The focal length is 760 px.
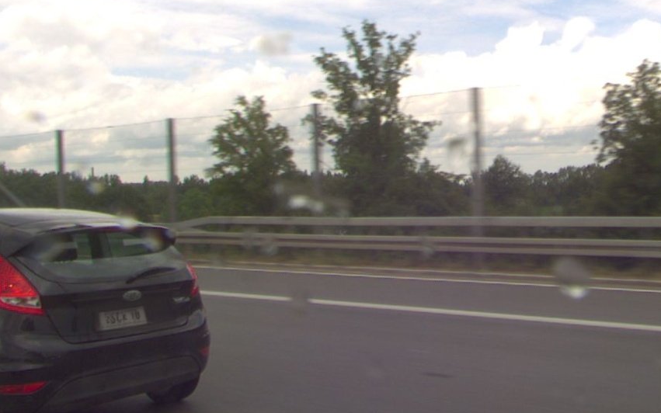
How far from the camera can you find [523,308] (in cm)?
1053

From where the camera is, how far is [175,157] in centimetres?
2485

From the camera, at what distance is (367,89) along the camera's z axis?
146 ft

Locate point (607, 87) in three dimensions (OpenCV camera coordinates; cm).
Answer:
(1785, -745, 4714)

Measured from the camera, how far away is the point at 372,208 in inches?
1647

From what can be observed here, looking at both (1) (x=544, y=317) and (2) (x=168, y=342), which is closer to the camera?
(2) (x=168, y=342)

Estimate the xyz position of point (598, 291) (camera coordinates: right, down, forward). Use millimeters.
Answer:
(4510, 1384, 12339)

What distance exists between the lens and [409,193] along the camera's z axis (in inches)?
1755

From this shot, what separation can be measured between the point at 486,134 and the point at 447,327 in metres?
8.87

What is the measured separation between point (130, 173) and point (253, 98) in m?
19.7

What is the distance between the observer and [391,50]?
4220 cm

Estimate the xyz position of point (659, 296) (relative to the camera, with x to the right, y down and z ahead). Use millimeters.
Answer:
(5153, 1373, 11345)

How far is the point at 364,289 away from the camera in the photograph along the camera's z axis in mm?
13422

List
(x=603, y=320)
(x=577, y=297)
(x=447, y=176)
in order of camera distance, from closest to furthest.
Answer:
1. (x=603, y=320)
2. (x=577, y=297)
3. (x=447, y=176)

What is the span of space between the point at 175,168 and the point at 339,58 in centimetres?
1799

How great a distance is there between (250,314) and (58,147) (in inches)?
1017

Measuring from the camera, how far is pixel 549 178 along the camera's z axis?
53.3 feet

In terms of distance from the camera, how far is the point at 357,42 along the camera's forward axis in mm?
41603

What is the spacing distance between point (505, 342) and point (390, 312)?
2751 millimetres

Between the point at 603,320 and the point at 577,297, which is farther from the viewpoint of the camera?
the point at 577,297

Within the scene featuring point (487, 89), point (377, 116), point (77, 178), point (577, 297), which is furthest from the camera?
point (377, 116)

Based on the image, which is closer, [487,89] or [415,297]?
[415,297]

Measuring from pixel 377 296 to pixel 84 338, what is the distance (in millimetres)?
8488
